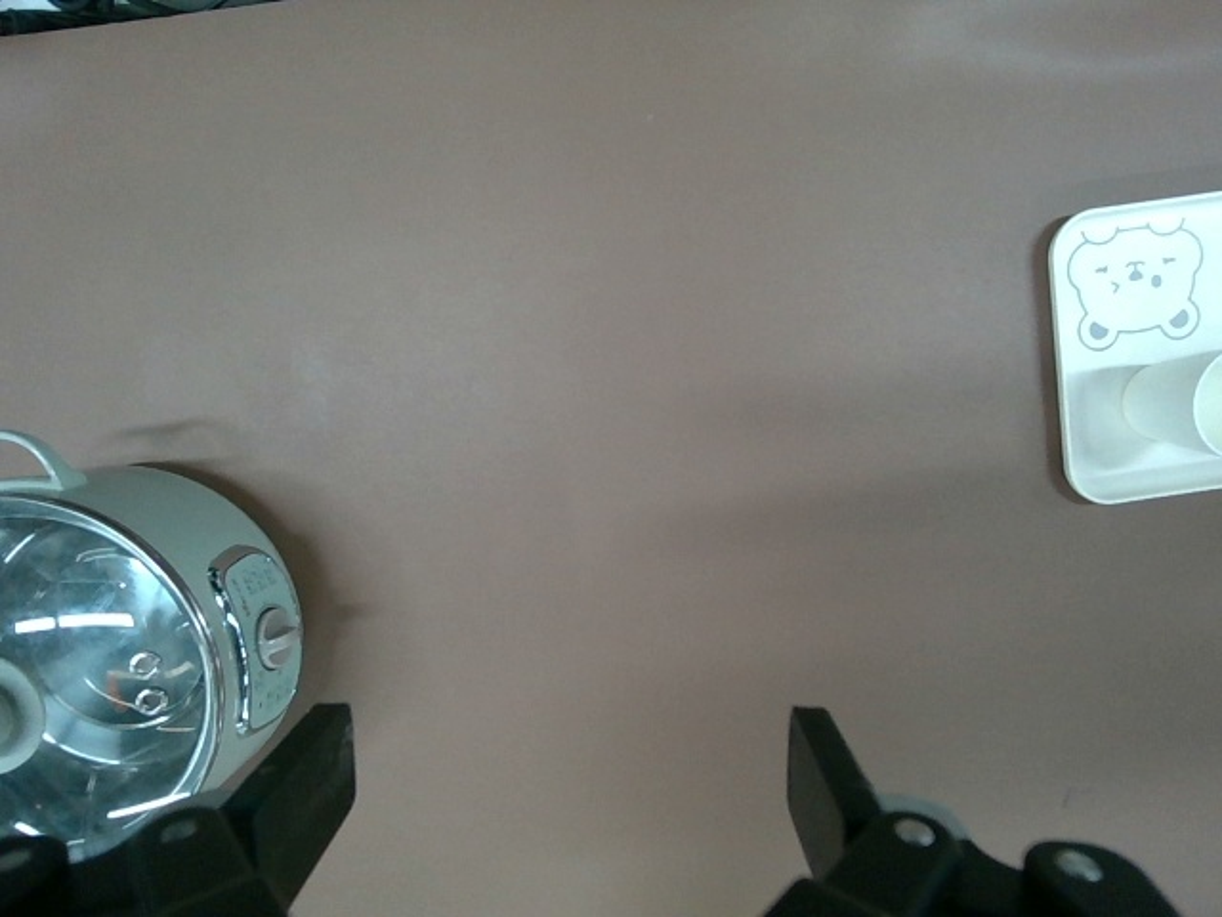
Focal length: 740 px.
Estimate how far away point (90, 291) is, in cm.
54.4
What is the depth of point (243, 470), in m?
0.56
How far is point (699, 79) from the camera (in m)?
0.54
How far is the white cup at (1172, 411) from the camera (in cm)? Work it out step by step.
Physical size ≈ 5.9 cm
Opposite edges: (1172, 360), (1172, 442)
Apparent size = 442 - 360 = 82 px
Depth = focal length · physical size / apparent size = 740 · 5.9 / 82 = 53.2 cm
